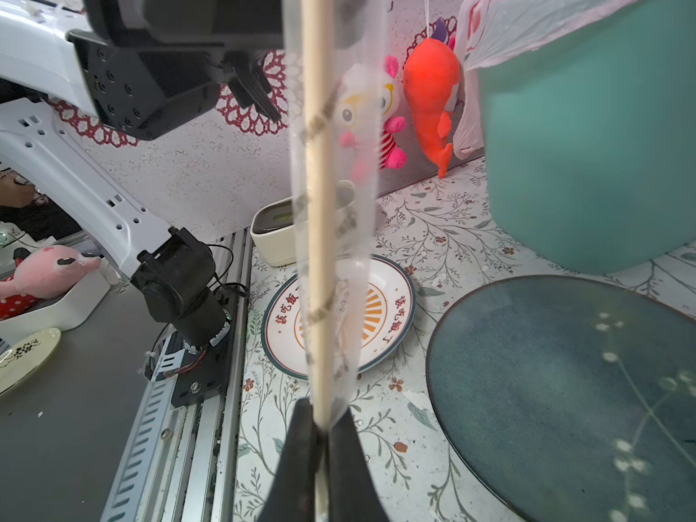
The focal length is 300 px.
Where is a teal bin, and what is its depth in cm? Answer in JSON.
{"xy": [620, 114], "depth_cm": 23.7}
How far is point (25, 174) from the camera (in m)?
0.299
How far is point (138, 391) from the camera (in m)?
0.409
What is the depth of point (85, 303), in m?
0.609
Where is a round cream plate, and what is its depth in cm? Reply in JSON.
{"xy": [30, 352], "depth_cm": 57.3}
